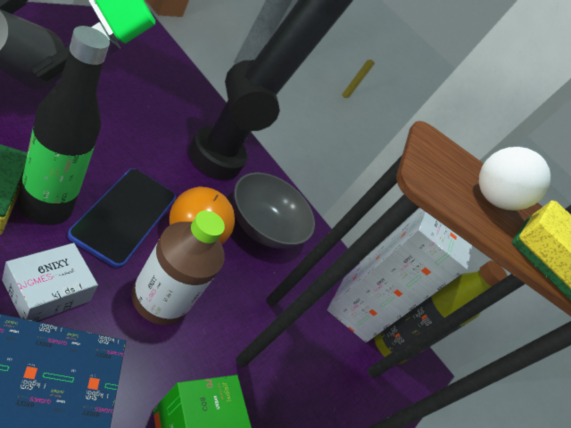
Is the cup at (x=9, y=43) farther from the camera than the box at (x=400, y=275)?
No
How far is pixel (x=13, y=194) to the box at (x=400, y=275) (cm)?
45
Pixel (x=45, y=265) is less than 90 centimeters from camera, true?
Yes
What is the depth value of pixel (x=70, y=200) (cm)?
51
